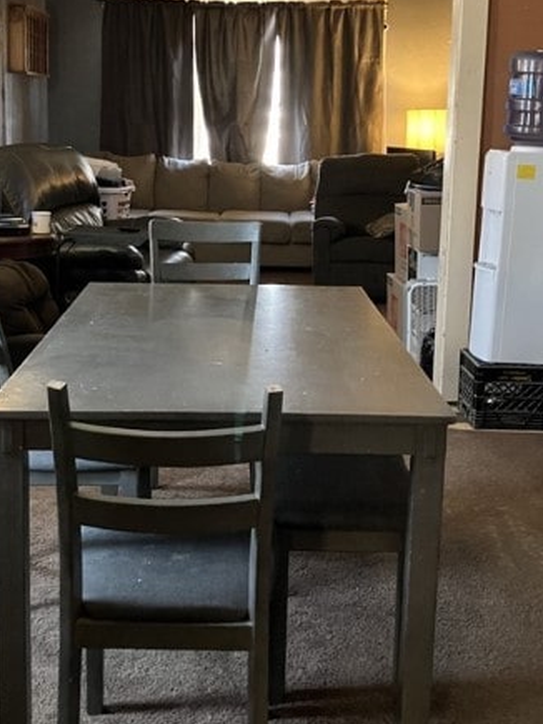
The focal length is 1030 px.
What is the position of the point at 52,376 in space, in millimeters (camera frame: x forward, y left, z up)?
(2208, 472, -31)

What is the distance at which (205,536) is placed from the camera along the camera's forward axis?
218cm

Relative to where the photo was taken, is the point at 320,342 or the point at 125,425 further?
the point at 320,342

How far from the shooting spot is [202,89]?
849cm

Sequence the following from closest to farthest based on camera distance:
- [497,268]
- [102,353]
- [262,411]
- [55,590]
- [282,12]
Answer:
[262,411] → [102,353] → [55,590] → [497,268] → [282,12]

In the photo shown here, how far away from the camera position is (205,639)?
6.28ft

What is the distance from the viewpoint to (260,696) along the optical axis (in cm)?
195

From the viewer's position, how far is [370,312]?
9.80 ft

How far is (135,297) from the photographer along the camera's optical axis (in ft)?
10.2

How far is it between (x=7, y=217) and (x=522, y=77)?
2.61 metres

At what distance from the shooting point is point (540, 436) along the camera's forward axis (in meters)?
4.31

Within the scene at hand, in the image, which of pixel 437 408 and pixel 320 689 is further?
pixel 320 689

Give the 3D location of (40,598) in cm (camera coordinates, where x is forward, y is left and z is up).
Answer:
(282, 63, -64)

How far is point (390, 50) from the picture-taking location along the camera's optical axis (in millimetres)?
8405

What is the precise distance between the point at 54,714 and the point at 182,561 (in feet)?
1.75

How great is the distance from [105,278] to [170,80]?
3.95 m

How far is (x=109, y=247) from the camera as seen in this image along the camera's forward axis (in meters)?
5.03

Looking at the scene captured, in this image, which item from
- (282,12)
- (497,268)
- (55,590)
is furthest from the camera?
(282,12)

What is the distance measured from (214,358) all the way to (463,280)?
2.42 metres

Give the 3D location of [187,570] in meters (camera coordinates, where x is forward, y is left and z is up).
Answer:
(2.05, 0.17, -0.41)

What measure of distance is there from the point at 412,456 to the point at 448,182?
269 cm

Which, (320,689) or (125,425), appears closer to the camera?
(125,425)

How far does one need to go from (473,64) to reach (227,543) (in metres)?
2.95
